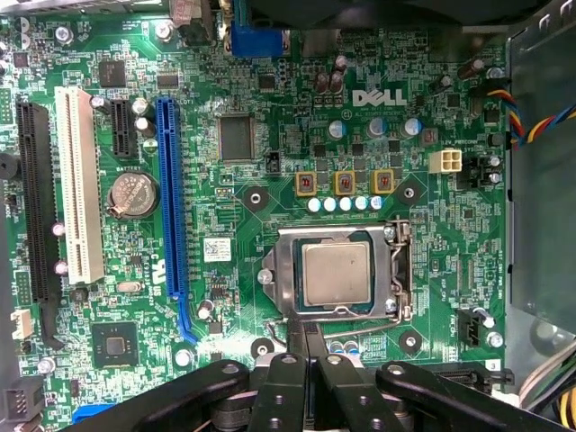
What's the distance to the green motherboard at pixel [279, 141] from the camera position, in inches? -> 6.8 in
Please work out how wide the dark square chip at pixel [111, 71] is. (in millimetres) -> 12 mm
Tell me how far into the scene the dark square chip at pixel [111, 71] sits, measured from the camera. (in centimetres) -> 16.6 cm
